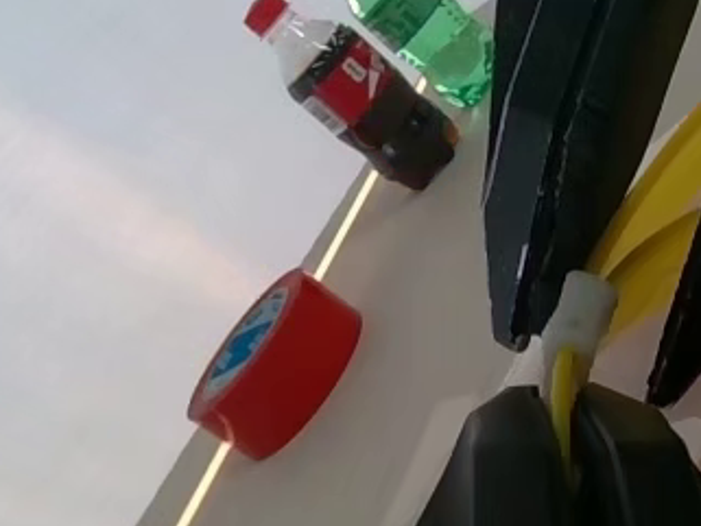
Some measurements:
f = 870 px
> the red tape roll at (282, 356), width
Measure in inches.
4.1 in
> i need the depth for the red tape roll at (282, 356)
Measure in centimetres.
48.1 cm
